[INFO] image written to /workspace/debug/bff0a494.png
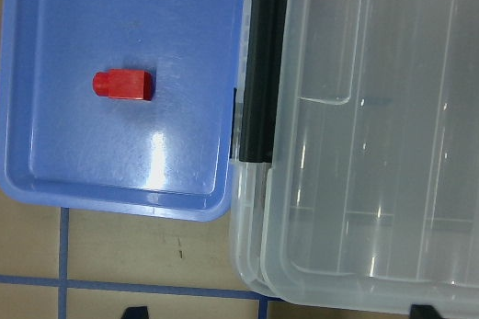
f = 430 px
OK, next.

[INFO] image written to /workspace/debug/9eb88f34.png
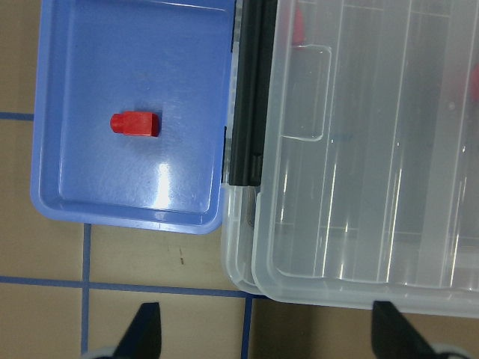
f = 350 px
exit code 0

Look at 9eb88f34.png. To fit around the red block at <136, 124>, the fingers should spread 33 millimeters.
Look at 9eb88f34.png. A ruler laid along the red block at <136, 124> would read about 64 millimeters.
